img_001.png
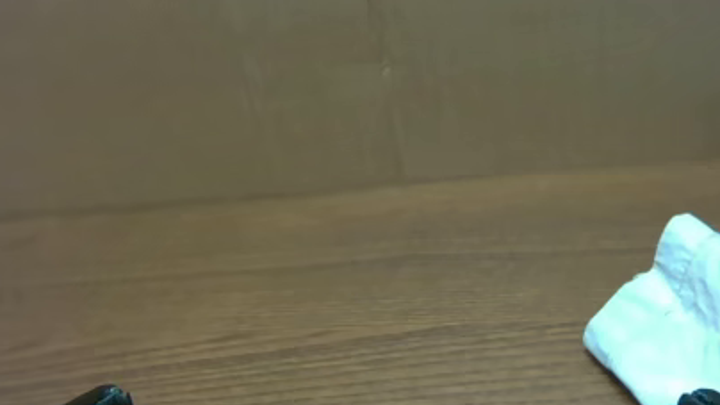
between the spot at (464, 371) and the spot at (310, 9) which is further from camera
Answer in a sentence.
Comparing the spot at (310, 9) and the spot at (464, 371), the more distant object is the spot at (310, 9).
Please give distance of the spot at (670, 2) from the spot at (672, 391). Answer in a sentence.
The segment joining the spot at (670, 2) and the spot at (672, 391) has a length of 37.9 cm.
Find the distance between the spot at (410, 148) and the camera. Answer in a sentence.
Along the camera's viewing axis, the spot at (410, 148) is 62.3 cm out.
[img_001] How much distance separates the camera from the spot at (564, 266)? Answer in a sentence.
The spot at (564, 266) is at a depth of 44.0 cm.
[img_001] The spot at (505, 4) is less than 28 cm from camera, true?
No.
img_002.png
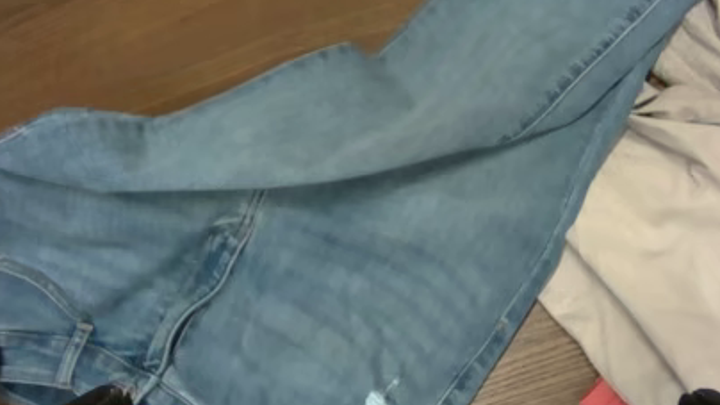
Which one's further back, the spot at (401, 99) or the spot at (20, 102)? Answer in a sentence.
Comparing the spot at (20, 102) and the spot at (401, 99), the more distant object is the spot at (20, 102).
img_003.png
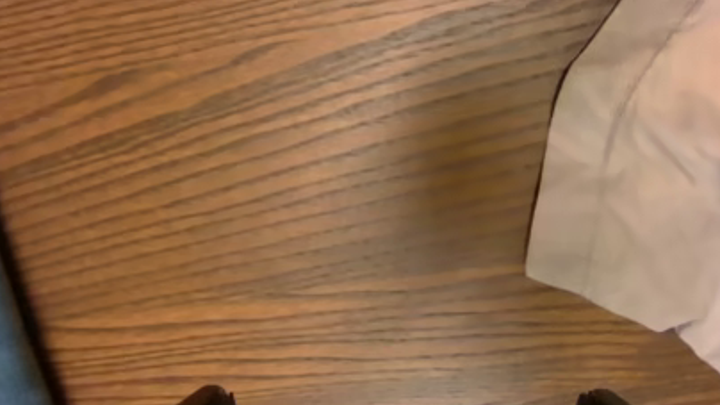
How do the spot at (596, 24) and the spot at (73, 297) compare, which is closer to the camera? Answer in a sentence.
Between the spot at (596, 24) and the spot at (73, 297), the lens is nearest to the spot at (596, 24).
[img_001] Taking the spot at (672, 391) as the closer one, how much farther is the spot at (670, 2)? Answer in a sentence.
The spot at (670, 2) sits deeper in the scene than the spot at (672, 391), by 22.2 cm.
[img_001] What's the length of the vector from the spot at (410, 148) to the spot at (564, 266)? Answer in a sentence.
The distance from the spot at (410, 148) to the spot at (564, 266) is 23.6 cm.
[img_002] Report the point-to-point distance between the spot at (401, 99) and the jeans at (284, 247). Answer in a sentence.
A straight line from the spot at (401, 99) to the jeans at (284, 247) would be 15.4 cm long.
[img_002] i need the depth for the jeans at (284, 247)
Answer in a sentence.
Relative to the camera, the jeans at (284, 247) sits at a depth of 46.6 cm.
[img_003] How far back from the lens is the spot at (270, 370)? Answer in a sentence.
The range from the camera to the spot at (270, 370) is 30.5 cm.
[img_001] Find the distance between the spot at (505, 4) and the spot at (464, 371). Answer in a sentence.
The estimated distance from the spot at (464, 371) to the spot at (505, 4) is 35.1 cm.
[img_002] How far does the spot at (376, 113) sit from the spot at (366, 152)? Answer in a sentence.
Between the spot at (366, 152) and the spot at (376, 113), the distance is 4.3 cm.
